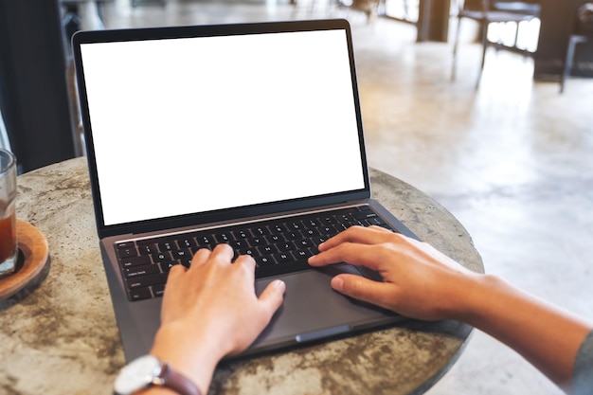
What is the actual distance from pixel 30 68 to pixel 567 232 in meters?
2.15

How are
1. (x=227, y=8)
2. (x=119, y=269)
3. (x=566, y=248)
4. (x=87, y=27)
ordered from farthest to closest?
(x=227, y=8) > (x=87, y=27) > (x=566, y=248) > (x=119, y=269)

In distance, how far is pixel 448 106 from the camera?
402 cm

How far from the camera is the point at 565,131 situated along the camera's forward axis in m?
3.51

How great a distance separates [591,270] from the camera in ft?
6.82

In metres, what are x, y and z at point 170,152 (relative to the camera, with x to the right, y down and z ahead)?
(-0.18, -0.06, 0.83)

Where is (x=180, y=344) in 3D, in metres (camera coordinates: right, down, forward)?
(-0.11, 0.14, 0.55)

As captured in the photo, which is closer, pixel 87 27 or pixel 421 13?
pixel 87 27

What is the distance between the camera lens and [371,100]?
4.17m

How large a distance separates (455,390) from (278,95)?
1.04 meters

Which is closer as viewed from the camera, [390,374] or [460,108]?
[390,374]

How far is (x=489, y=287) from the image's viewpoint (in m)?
0.66

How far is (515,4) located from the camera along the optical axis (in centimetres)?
479

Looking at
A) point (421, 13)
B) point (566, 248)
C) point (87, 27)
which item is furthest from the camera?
point (421, 13)

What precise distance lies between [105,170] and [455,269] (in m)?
0.49

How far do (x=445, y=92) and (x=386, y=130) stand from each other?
108cm

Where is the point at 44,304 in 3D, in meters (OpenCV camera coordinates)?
(-0.31, 0.13, 0.70)

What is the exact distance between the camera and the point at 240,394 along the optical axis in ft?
1.86

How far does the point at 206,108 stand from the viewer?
0.85 meters

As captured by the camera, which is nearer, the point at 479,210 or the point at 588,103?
the point at 479,210

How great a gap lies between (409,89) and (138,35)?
3866 mm

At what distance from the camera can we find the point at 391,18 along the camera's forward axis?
792cm

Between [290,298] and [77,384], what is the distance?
25 cm
